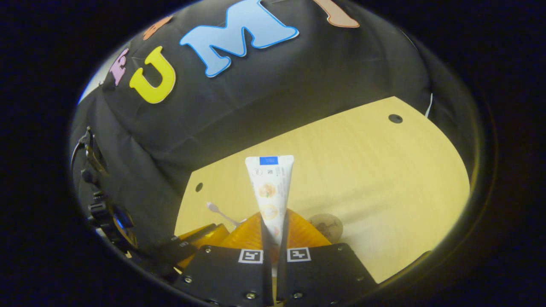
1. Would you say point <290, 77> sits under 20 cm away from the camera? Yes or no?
No
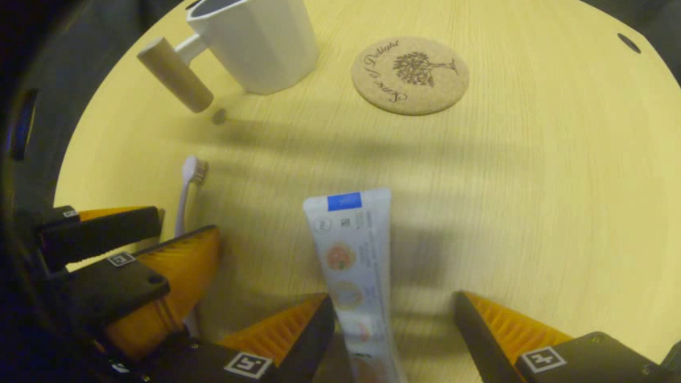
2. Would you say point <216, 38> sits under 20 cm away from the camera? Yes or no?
Yes
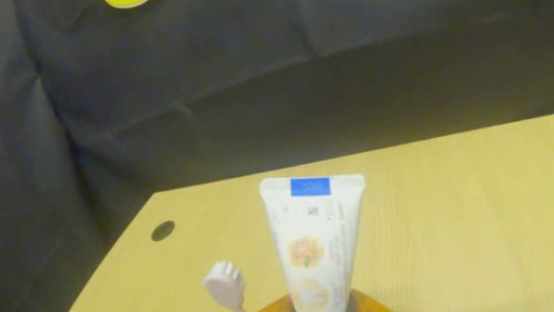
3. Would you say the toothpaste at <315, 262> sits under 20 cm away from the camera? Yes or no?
Yes
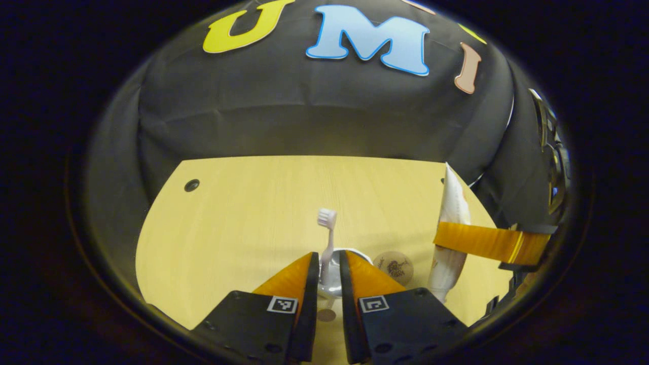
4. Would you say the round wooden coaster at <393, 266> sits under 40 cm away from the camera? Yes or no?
Yes
